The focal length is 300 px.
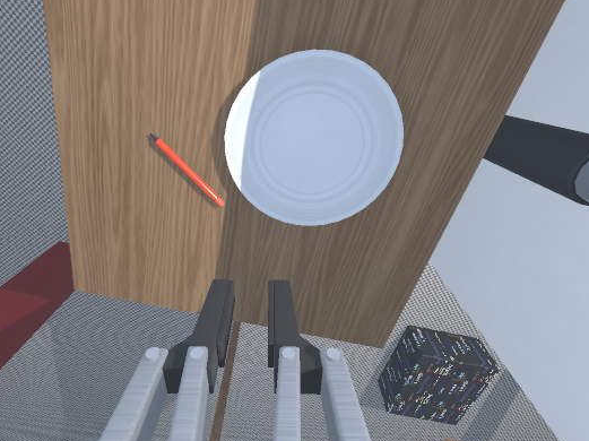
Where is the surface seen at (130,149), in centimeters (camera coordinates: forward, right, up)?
(40.8, -24.2, 10.4)

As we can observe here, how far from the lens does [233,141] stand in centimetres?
39.4

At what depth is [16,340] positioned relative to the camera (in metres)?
1.28

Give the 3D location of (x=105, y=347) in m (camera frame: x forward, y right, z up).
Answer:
(1.976, -1.304, -0.866)

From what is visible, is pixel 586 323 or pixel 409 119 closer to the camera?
pixel 409 119

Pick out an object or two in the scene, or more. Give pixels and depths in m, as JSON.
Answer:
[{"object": "plate", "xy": [313, 137], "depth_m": 0.405}, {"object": "pen", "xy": [188, 171], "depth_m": 0.416}]

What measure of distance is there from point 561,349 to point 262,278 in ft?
1.75

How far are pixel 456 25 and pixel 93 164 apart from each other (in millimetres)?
518

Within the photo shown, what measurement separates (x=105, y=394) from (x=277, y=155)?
2.69 meters

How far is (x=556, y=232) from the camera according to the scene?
0.61 m

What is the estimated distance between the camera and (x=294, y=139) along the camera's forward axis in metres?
0.41

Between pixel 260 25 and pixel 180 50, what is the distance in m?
0.11

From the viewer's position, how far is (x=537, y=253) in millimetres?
645

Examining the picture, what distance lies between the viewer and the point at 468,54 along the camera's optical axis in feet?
1.21

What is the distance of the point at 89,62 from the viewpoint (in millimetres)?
352

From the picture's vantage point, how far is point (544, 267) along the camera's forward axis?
627 mm
